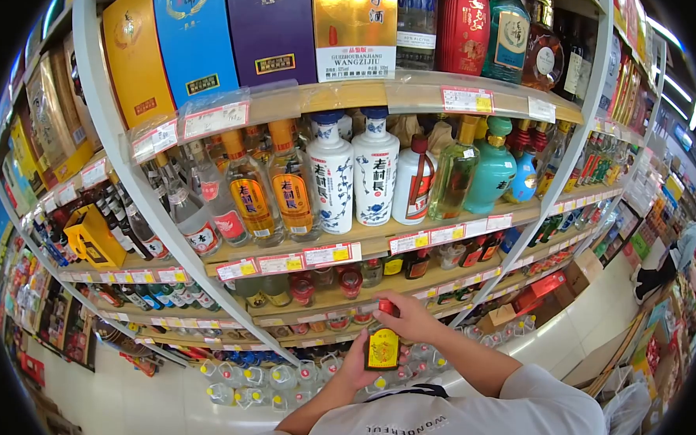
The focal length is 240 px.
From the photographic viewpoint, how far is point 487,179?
17.96 inches

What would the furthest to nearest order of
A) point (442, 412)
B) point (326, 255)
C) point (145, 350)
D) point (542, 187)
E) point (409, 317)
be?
point (145, 350) → point (542, 187) → point (326, 255) → point (409, 317) → point (442, 412)

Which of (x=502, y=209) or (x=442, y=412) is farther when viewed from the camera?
(x=502, y=209)

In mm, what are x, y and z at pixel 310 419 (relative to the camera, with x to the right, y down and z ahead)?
(-78, 412, 359)

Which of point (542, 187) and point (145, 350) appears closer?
point (542, 187)

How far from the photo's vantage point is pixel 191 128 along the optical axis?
234mm

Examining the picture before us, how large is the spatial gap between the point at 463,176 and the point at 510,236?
1.711 ft

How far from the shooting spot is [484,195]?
476mm

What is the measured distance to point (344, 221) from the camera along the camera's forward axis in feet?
1.53

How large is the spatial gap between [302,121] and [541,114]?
451mm

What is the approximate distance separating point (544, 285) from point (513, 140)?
116.8 cm

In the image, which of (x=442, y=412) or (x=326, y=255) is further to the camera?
(x=326, y=255)

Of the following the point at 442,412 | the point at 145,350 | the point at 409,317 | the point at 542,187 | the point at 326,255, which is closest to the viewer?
the point at 442,412

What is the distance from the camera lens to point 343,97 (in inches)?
10.37

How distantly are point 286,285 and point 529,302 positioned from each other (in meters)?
1.59

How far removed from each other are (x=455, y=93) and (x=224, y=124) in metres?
0.30

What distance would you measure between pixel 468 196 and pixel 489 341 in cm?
125.2

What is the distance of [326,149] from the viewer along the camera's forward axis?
0.36 metres

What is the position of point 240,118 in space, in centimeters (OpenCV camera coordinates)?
(-12.4, -11.4, 24.2)

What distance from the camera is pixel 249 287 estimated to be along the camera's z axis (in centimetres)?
62.9

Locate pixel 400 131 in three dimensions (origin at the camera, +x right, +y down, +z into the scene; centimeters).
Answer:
(10.8, -17.8, 46.8)

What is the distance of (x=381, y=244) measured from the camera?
0.48 meters

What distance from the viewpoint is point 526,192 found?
18.96 inches
